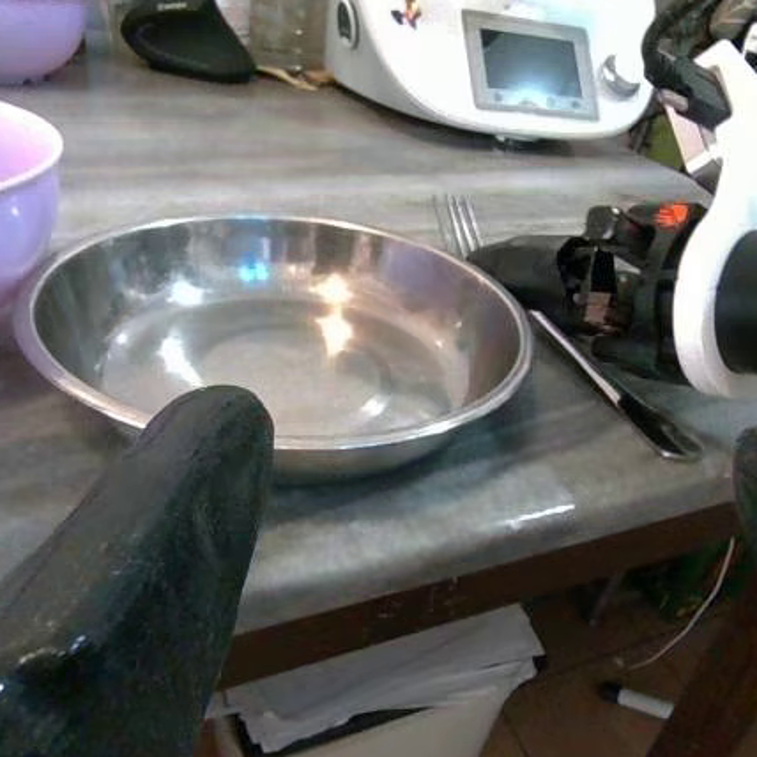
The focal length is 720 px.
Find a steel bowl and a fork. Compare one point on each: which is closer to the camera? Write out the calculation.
Steel bowl: pixel (379, 344), depth: about 27.3 cm
Fork: pixel (669, 441), depth: about 24.8 cm
Depths: 24.8 < 27.3
Closer to the camera: fork
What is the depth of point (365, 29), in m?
0.562
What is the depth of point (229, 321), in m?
0.266
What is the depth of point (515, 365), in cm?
22.3
